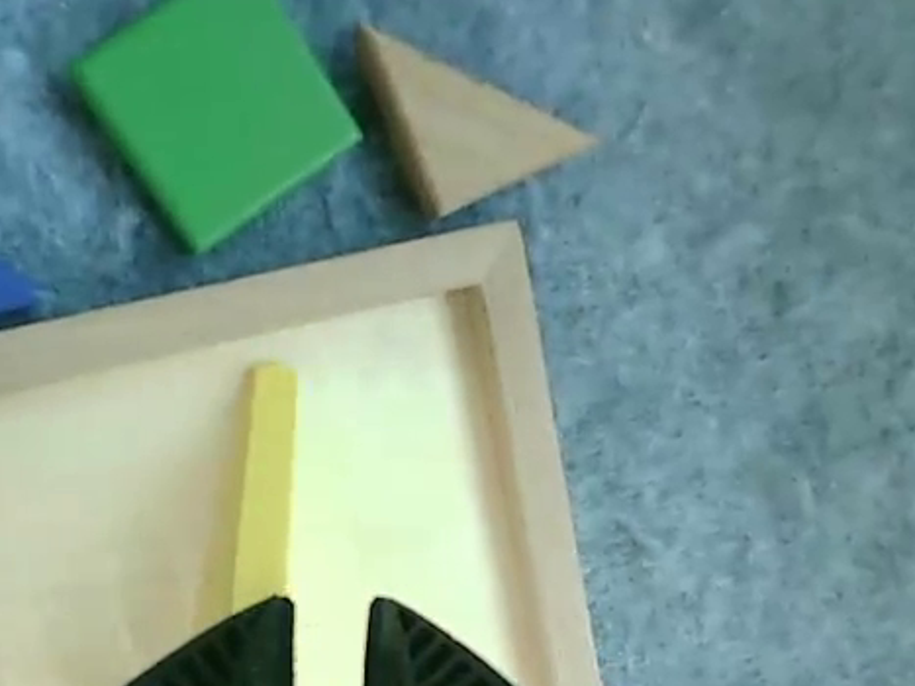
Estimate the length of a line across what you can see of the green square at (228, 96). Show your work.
Real span ≈ 3.5 cm
Edges: (130, 162), (306, 45)
Span in pixels = sqrt((306 - 130)^2 + (162 - 45)^2) = 211 px
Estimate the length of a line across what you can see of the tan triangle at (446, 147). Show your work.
Real span ≈ 2.2 cm
Edges: (421, 198), (479, 80)
Span in pixels = sqrt((479 - 421)^2 + (198 - 80)^2) = 131 px
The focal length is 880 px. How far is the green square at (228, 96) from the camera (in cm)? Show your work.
Distance from the camera = focal length * real span / span in pixels = 880 * 3.5 / 211 = 14.6 cm
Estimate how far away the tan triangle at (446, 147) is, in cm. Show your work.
Distance from the camera = focal length * real span / span in pixels = 880 * 2.2 / 131 = 14.8 cm
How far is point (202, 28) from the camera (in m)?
0.142
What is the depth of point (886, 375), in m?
0.190
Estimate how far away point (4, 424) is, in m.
0.150
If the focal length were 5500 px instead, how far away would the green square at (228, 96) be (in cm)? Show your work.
Distance from the camera = focal length * real span / span in pixels = 5500 * 3.5 / 211 = 91.2 cm
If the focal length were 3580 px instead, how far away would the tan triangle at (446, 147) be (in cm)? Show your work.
Distance from the camera = focal length * real span / span in pixels = 3580 * 2.2 / 131 = 60.1 cm
